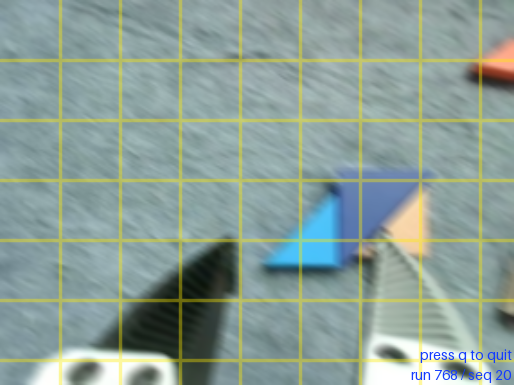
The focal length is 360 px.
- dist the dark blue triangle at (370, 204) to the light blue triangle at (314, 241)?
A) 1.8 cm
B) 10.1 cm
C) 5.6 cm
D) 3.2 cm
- D
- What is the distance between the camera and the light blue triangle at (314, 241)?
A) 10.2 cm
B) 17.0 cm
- B
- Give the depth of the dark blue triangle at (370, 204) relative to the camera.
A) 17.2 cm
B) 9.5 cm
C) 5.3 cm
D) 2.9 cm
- A
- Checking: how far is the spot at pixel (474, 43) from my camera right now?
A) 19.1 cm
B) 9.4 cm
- A
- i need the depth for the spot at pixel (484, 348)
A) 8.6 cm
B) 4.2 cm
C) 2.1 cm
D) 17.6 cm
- D
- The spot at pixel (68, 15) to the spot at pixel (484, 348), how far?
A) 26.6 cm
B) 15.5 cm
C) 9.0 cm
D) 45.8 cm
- A
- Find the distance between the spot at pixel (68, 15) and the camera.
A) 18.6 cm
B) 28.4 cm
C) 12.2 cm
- A
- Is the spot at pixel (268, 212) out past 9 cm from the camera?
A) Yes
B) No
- A
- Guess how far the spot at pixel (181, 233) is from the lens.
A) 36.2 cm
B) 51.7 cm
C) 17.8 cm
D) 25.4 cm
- C
